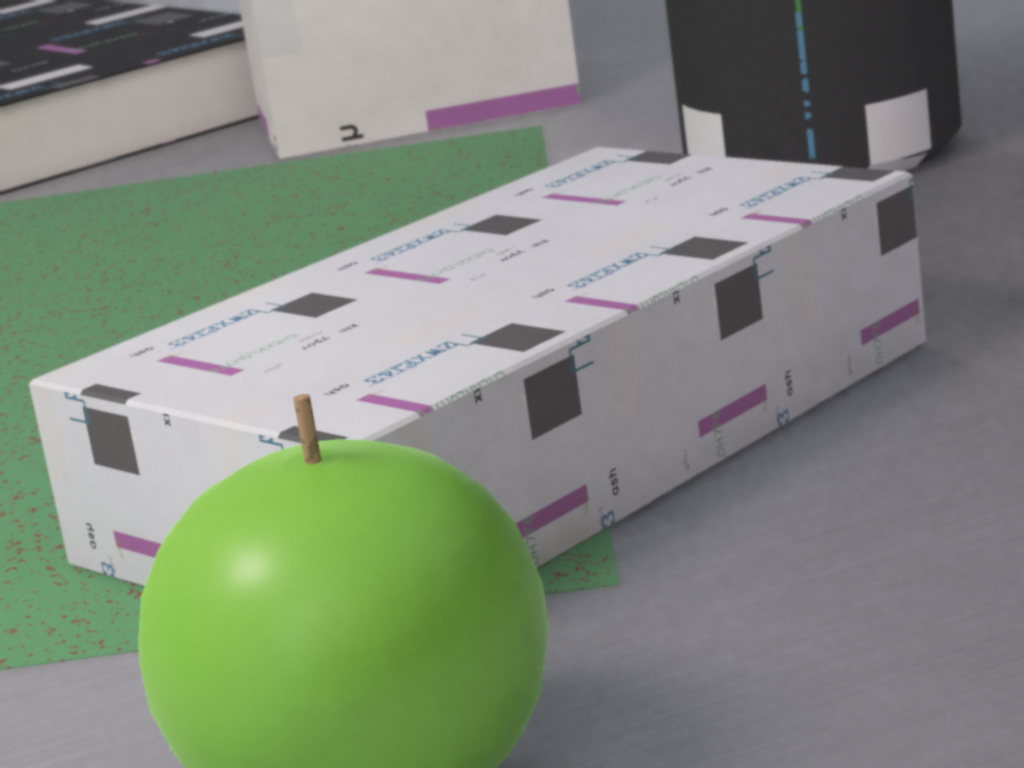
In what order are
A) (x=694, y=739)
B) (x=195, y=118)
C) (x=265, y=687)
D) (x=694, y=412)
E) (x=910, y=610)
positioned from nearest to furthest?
(x=265, y=687), (x=694, y=739), (x=910, y=610), (x=694, y=412), (x=195, y=118)

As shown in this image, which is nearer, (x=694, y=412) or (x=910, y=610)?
(x=910, y=610)

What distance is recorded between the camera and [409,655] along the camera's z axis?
320 millimetres

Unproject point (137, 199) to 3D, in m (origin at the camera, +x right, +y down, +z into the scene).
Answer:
(-0.122, -0.060, 0.751)

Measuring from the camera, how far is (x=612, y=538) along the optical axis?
440 mm

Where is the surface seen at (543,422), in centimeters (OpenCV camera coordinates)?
(0.6, 0.7, 42.5)

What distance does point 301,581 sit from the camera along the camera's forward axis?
1.052 ft

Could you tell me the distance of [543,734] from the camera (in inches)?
14.57

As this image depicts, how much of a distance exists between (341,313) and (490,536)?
137 millimetres

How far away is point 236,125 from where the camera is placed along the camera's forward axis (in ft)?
2.75

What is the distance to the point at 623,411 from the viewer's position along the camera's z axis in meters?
0.44

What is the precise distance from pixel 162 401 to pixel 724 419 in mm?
114

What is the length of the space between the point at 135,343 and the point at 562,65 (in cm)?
35.0

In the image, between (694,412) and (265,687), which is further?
(694,412)

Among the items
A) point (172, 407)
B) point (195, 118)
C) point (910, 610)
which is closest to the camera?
point (910, 610)

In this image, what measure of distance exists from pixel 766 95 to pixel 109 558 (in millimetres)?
266

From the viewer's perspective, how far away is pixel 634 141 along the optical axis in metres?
0.73

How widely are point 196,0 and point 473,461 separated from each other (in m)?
5.84

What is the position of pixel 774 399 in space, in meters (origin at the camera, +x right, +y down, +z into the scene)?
(0.054, 0.003, 0.477)

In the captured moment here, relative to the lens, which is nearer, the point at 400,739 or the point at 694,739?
the point at 400,739

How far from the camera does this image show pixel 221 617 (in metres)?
0.32

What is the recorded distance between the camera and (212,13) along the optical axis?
895 mm

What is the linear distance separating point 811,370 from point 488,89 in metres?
0.32
